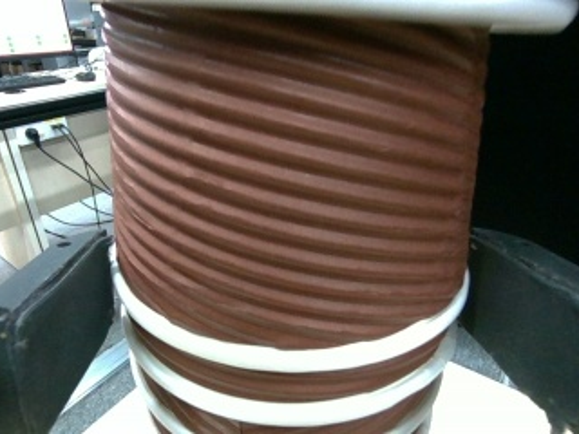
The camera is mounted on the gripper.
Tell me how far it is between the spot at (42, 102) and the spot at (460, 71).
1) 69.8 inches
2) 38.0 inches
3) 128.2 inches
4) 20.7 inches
2) 38.0 inches

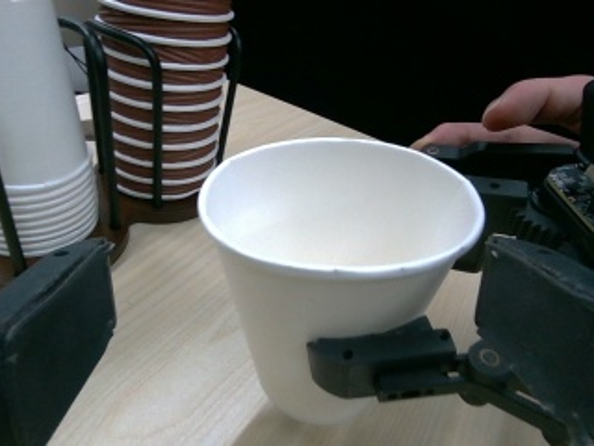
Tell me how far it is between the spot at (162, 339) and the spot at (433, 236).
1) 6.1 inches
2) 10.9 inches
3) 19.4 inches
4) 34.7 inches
1) 6.1 inches

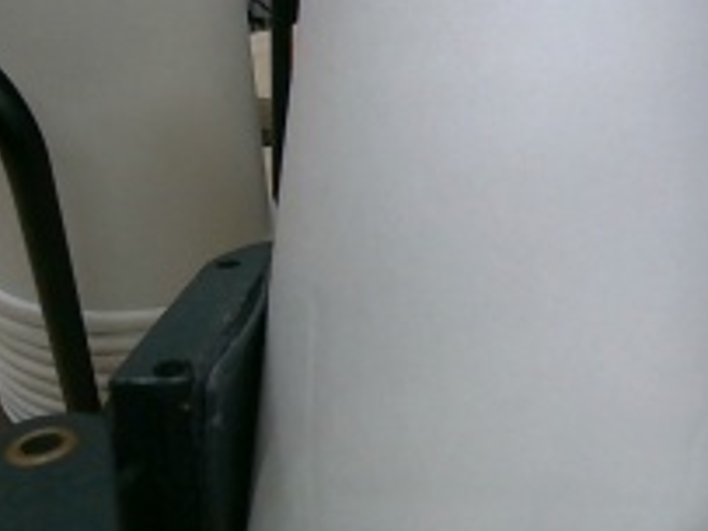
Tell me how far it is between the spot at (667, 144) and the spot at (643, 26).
0.4 inches

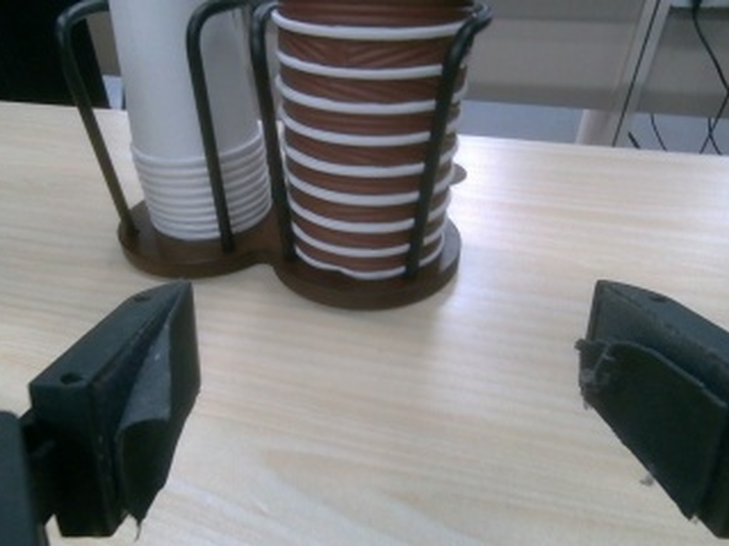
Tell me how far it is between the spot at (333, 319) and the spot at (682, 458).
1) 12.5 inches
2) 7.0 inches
2) 7.0 inches

